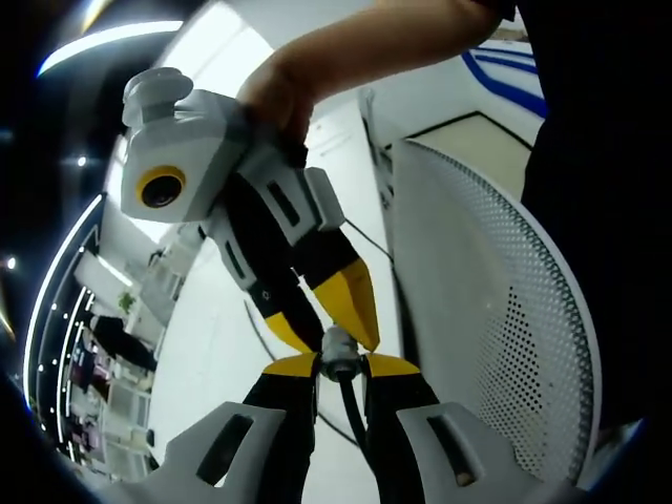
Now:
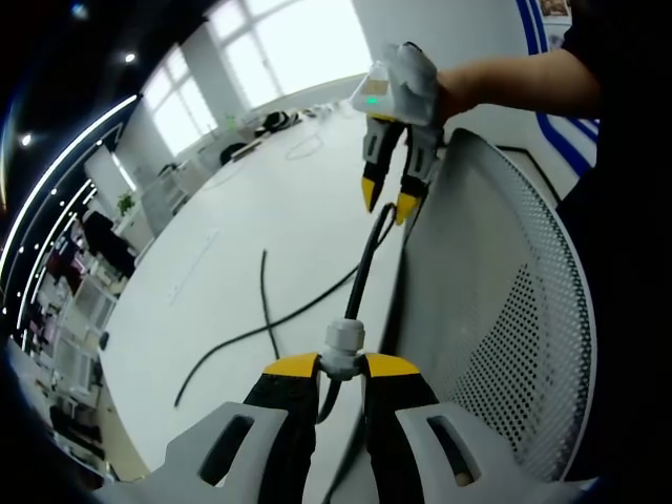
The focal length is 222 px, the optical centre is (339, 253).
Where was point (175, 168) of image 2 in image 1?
[161, 254]
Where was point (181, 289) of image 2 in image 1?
[206, 371]
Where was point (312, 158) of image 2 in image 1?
hidden
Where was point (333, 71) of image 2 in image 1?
hidden
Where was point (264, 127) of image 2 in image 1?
hidden
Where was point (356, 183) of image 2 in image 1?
hidden
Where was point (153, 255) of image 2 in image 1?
[169, 345]
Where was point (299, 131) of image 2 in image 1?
hidden
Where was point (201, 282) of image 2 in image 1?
[221, 360]
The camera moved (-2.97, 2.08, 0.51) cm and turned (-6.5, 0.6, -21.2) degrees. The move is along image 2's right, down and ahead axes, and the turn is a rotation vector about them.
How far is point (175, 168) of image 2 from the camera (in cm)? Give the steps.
In image 1: (161, 254)
Lens distortion: too large to triangulate
Estimated depth ~ 240.1 cm
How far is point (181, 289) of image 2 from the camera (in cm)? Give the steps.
In image 1: (206, 371)
Lens distortion: too large to triangulate
Estimated depth ~ 52.0 cm
